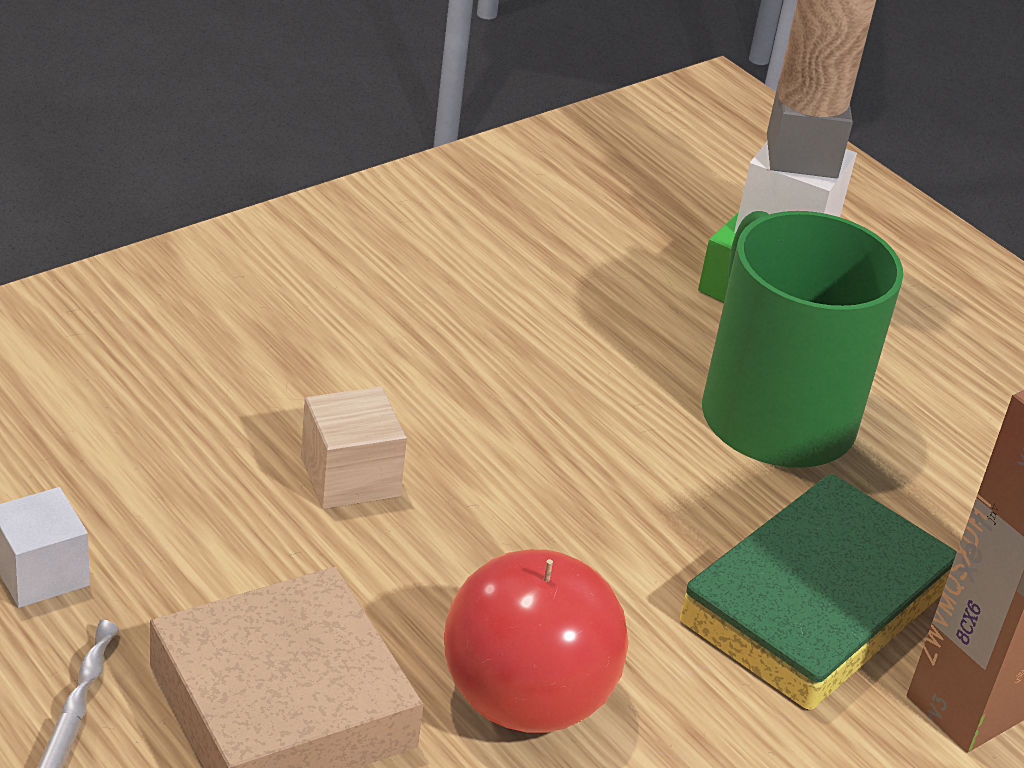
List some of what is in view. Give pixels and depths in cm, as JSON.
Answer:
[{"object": "box", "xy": [285, 679], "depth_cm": 80.4}, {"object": "sponge", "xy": [818, 589], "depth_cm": 88.5}]

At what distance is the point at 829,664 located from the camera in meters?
0.850

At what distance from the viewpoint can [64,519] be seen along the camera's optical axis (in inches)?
33.63

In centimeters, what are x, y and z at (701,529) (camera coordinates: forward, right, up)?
(94.3, 8.9, -6.9)

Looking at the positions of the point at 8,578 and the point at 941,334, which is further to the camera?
the point at 941,334

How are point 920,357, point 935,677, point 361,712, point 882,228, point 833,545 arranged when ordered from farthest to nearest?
point 882,228
point 920,357
point 833,545
point 935,677
point 361,712

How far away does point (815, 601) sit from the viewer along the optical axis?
0.879m

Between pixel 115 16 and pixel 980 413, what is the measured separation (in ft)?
6.074

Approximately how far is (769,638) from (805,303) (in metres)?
0.163

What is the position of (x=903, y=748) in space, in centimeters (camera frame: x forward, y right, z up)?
(85.1, 16.6, -15.5)

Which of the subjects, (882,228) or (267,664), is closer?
(267,664)

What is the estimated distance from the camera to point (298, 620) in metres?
0.830

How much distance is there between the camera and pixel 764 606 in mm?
873

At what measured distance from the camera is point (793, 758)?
0.839m

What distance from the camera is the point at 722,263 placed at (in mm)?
1072

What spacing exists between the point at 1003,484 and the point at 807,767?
14.8 centimetres

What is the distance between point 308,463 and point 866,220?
401 millimetres

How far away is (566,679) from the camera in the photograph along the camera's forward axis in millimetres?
793
